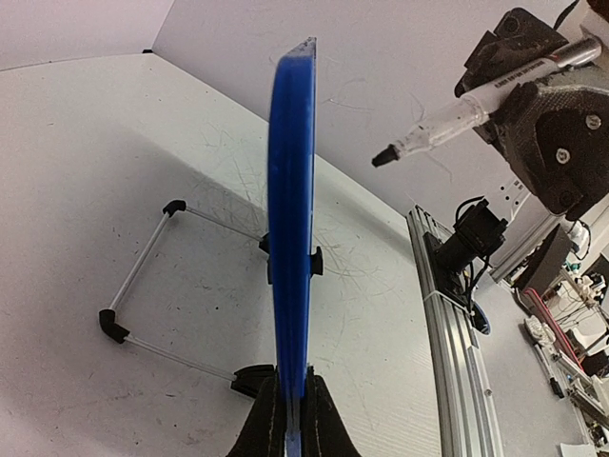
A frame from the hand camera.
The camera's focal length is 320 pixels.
distant one of point (230, 430), the marker at (447, 119)	Point (230, 430)
straight-line distance point (110, 282) to the marker at (447, 119)	23.7 cm
point (88, 63) depth estimate	44.1 cm
farther object (point (396, 49) | point (161, 386))	Point (396, 49)
depth reading for point (568, 204)	11.7 cm
point (439, 255) distance from viewpoint	56.4 cm
range point (230, 430) to point (396, 49)	68.3 cm
